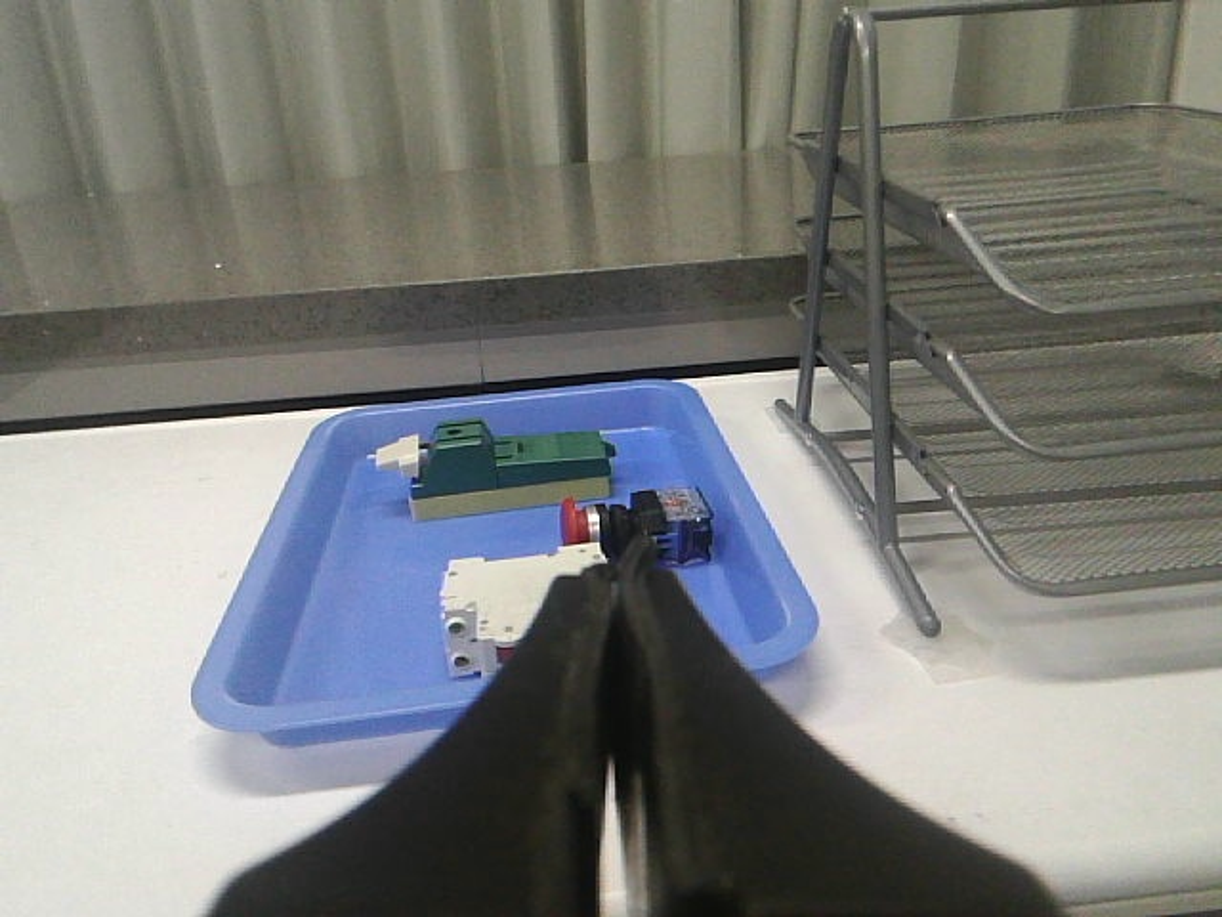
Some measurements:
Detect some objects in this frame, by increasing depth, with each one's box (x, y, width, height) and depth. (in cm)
white plastic part: [439, 544, 166, 132]; 40.6 cm
blue tray: [193, 382, 624, 363]; 45.8 cm
black and red part: [559, 487, 155, 78]; 48.0 cm
green plastic part: [411, 418, 204, 100]; 54.4 cm
white plastic part: [374, 434, 46, 44]; 54.7 cm

